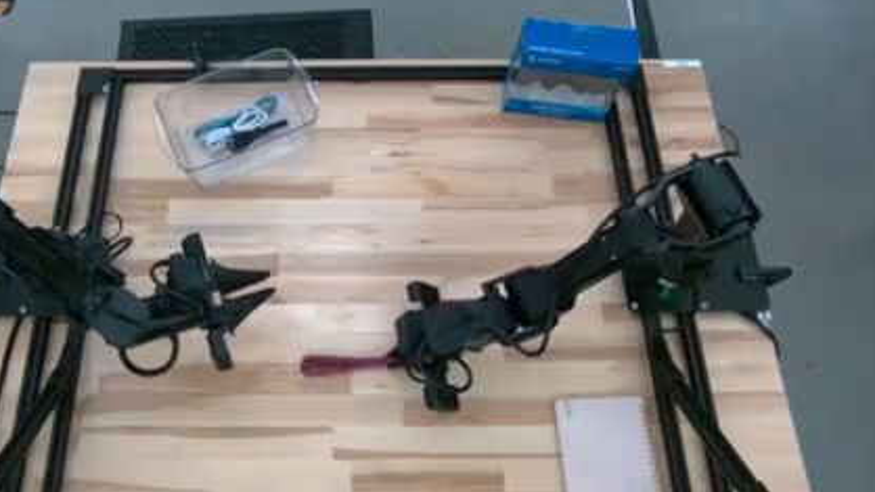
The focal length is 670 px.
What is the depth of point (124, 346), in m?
0.824
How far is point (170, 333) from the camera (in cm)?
83.9
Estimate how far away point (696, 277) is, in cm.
89.6
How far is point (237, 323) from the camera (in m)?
0.870
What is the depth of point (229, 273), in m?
0.877
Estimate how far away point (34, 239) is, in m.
0.745
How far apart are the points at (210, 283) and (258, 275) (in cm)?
6.3
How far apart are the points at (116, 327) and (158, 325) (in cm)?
8.5
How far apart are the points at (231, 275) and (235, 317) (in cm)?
5.4
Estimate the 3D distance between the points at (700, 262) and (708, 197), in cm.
24.5
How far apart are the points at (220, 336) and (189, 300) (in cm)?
5.7
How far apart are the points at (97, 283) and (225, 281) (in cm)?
15.7
